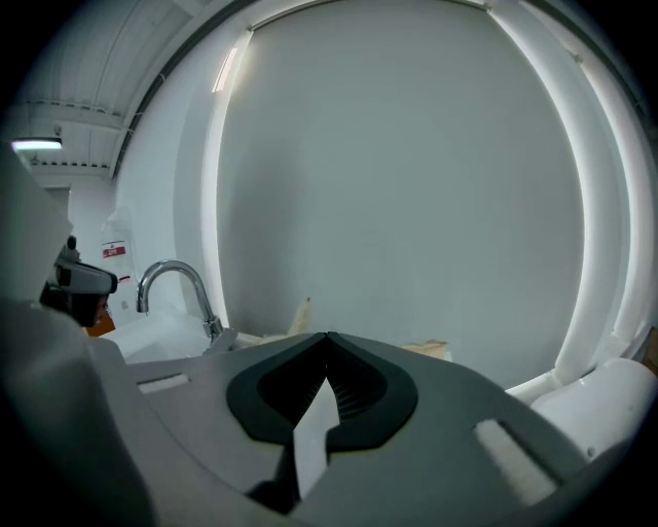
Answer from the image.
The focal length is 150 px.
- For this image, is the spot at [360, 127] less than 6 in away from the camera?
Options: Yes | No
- No
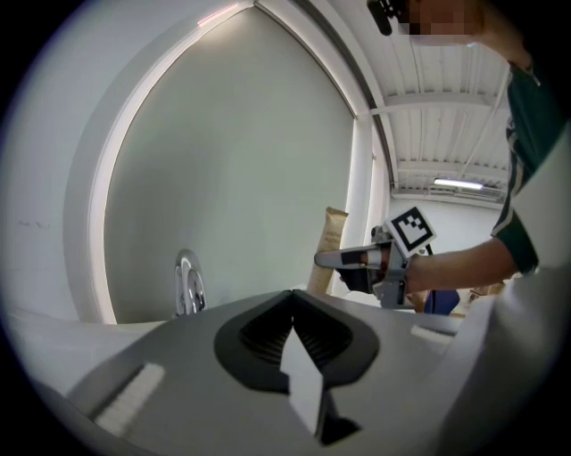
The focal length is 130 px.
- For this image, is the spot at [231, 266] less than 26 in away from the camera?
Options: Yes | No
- Yes
